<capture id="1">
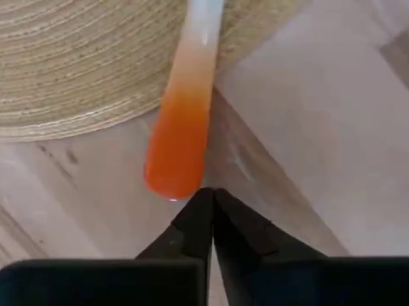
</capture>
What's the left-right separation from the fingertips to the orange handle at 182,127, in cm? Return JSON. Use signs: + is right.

{"right_cm": -1.2}

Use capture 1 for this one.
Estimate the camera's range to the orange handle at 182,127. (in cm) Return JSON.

{"value_cm": 8.7}

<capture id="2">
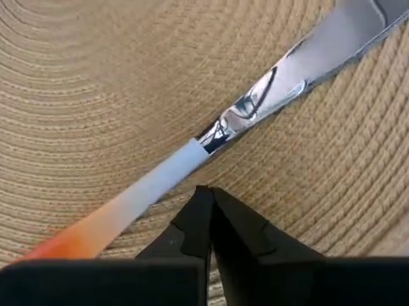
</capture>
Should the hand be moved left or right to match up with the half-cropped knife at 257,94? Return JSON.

{"value": "right"}

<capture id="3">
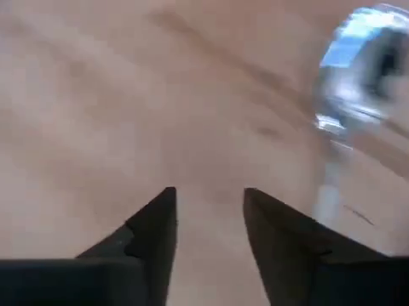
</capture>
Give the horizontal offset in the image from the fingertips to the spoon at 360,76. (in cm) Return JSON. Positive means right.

{"right_cm": 7.9}

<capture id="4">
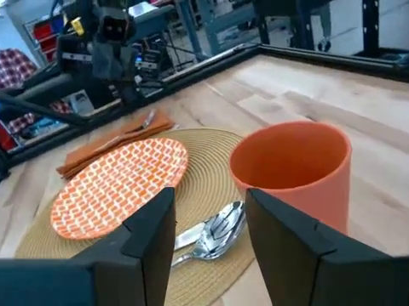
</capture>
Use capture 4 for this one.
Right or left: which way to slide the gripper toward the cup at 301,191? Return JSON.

{"value": "right"}

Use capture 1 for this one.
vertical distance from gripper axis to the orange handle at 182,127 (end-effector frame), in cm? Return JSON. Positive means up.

{"up_cm": 3.3}

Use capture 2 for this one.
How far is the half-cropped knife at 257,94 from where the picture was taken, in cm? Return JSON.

{"value_cm": 9.9}

